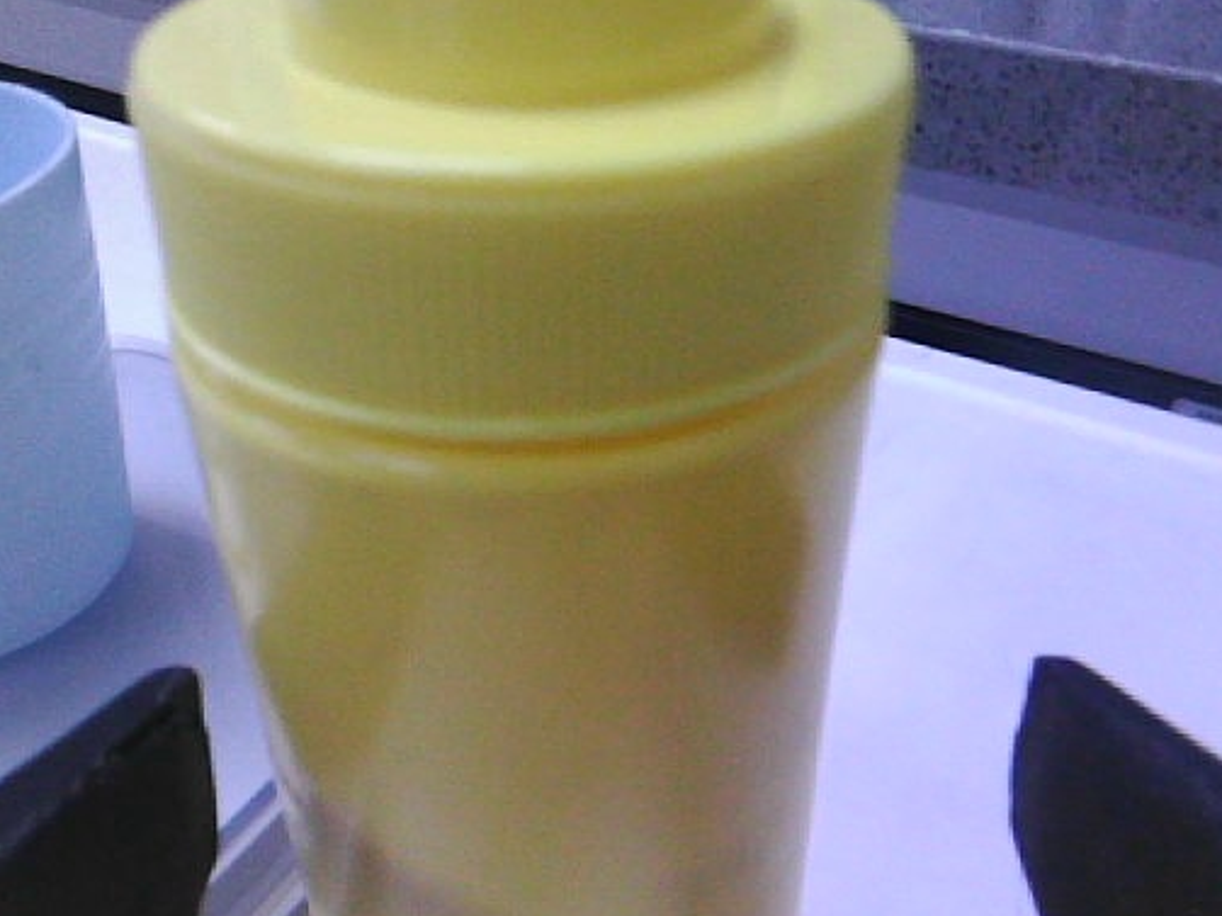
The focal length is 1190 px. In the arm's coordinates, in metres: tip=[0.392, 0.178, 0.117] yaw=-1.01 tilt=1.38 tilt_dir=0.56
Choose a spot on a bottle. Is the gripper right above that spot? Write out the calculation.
Bottle: pixel (525, 168)
Spot straight below the gripper: (642, 754)
Error right in the image ≈ -0.008 m
Error up in the image ≈ -0.008 m (measured parallel to the ground, though from here the point appears above the landing spot)
Image right, in the arm's axes = (cos(yaw), sin(yaw)) = (cos(-1.01), sin(-1.01)) = (0.532, -0.847)
Image up, in the arm's axes = (-sin(yaw), cos(yaw)) = (0.847, 0.532)
Move = error right * image right + error up * image up = -0.008 * (0.532, -0.847) + (-0.008) * (0.847, 0.532) = (-0.011, 0.003) m
Goal = tip + move = (0.392, 0.178) + (-0.011, 0.003) = (0.381, 0.181) m
Length of the move = sqrt((-0.011)^2 + 0.003^2) = 0.011 m
Lined up (within 0.02 m)? 0.011 < 0.02, so yes
